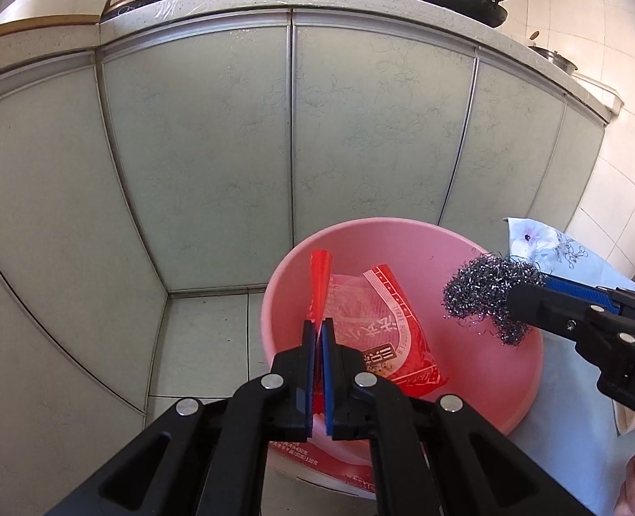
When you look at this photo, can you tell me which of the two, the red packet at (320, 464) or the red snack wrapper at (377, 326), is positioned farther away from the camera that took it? Looks like the red packet.
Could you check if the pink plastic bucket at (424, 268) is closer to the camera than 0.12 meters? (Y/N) N.
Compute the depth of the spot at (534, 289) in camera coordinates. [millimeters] Somewhere near 98 millimeters.
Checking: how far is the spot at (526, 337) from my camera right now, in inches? Looks like 7 inches.
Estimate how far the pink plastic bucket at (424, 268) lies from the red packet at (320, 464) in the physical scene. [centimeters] They're about 28 centimeters apart.
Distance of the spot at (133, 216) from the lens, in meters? Its depth is about 0.54 meters.
